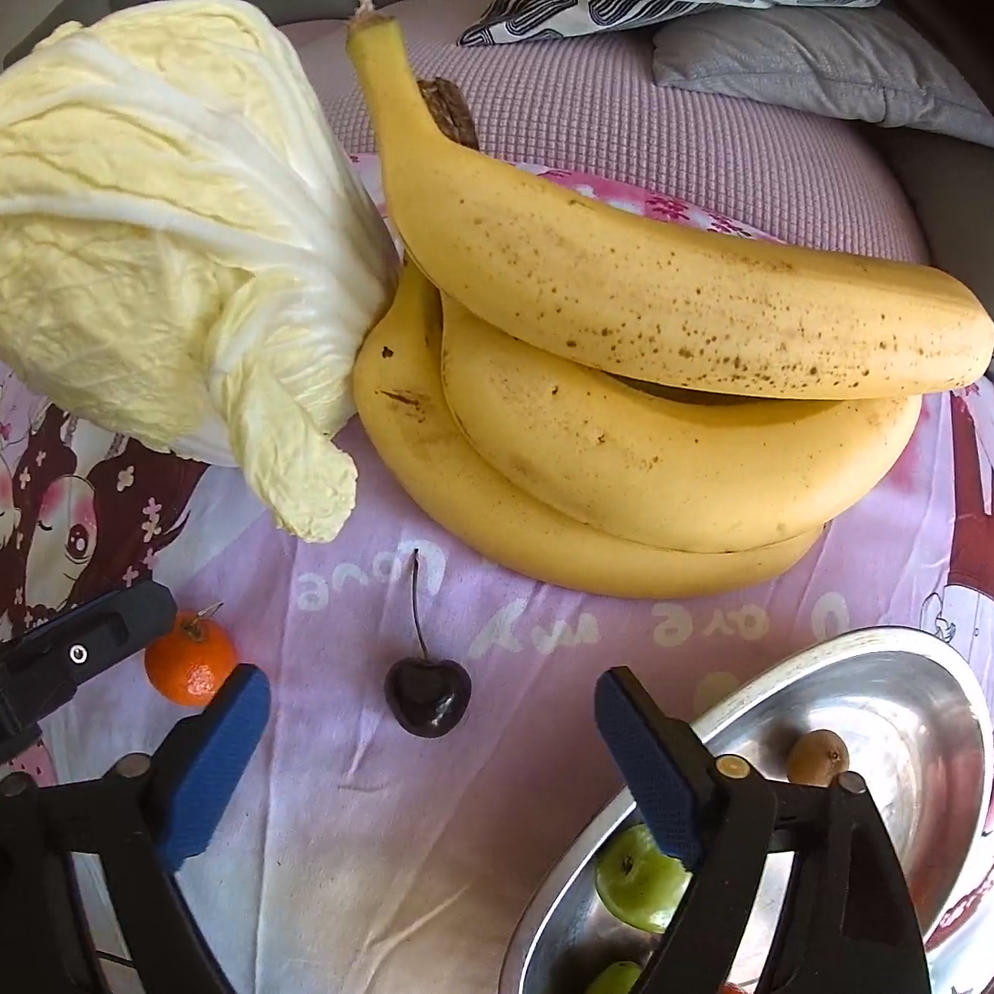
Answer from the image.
If the photo were rotated 90 degrees clockwise, which would be further right: the dark cherry at 426,695 or the green fruit at 642,885? Answer in JSON. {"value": "the dark cherry"}
To push the green fruit at 642,885 away from the dark cherry at 426,695, should I put my hand on the right or left side of the green fruit at 642,885, as seen from the camera? Answer in JSON. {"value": "left"}
Mirror the photo across its vertical centre line. From the dark cherry at 426,695, which way is the green fruit at 642,885 now, right or left? Answer in JSON. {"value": "left"}
Which of the green fruit at 642,885 or the orange at 188,664 would a ball rolled straight from the camera at constant speed take longer to hit, if aimed at each in turn? Answer in JSON. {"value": "the orange"}
